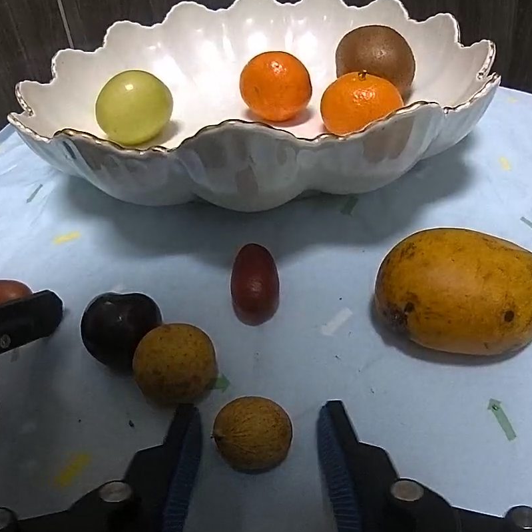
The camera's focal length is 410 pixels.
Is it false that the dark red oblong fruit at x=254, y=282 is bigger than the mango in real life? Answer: Yes
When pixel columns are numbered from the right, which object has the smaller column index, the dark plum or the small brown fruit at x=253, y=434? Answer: The small brown fruit
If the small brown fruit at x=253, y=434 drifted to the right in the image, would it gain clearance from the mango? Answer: No
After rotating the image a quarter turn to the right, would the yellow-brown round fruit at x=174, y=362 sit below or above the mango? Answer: Above
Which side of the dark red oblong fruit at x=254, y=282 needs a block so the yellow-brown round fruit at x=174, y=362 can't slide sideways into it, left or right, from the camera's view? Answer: Left
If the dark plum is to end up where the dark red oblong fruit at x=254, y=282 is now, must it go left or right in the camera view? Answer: Right
